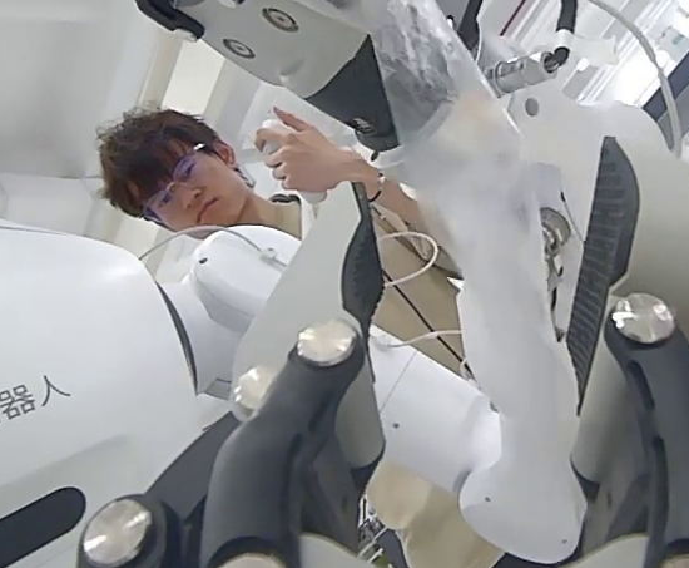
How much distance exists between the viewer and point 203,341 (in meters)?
0.483

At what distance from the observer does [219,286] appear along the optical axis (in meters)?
0.487

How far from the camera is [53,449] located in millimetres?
342

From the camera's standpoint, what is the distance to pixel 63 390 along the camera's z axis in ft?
1.159

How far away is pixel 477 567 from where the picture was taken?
0.779 metres

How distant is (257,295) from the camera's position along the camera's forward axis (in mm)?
487

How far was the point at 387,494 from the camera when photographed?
82.8cm
